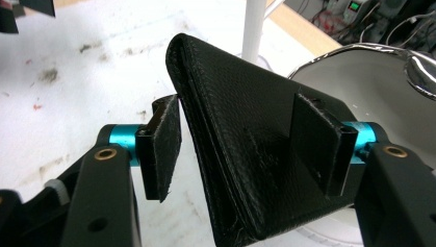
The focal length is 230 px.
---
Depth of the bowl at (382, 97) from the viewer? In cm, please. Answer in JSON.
{"estimate_cm": 19.8}

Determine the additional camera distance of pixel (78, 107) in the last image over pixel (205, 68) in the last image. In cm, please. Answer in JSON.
{"estimate_cm": 17.7}

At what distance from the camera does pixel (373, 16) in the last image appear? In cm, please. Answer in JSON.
{"estimate_cm": 122.4}

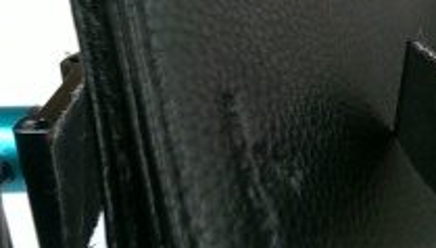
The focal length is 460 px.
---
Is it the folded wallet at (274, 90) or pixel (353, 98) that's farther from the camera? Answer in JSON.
{"estimate": "pixel (353, 98)"}

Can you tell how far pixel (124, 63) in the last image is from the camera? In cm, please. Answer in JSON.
{"estimate_cm": 7.3}

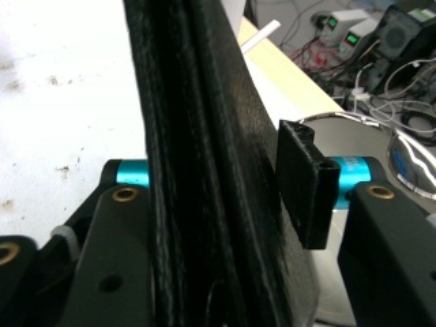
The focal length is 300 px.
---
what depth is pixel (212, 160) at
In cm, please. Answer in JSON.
{"estimate_cm": 6.5}

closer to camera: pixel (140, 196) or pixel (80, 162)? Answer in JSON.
{"estimate": "pixel (140, 196)"}

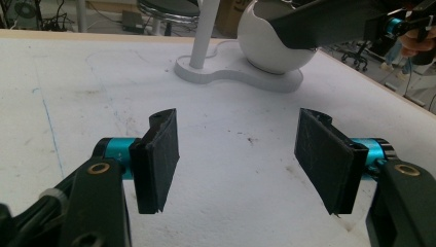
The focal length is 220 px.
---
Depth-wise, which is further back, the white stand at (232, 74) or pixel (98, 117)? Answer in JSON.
{"estimate": "white stand at (232, 74)"}

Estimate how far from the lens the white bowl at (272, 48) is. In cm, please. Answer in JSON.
{"estimate_cm": 33.2}

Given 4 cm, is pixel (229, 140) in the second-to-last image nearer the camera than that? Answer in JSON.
{"estimate": false}

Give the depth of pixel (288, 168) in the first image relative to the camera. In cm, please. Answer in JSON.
{"estimate_cm": 10.2}

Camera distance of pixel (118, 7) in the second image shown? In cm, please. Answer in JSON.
{"estimate_cm": 7.4}

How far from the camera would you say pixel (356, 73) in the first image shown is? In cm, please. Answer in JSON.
{"estimate_cm": 19.6}

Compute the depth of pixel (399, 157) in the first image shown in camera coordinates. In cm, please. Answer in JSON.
{"estimate_cm": 6.9}

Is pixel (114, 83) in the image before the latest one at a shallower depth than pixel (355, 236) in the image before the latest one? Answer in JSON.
{"estimate": false}

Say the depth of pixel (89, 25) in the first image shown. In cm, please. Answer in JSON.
{"estimate_cm": 37.4}

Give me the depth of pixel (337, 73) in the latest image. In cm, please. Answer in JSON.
{"estimate_cm": 54.4}

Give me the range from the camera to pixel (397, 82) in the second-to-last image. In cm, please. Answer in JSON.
{"estimate_cm": 138.8}

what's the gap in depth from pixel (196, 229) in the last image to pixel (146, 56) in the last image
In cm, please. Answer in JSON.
{"estimate_cm": 17.6}

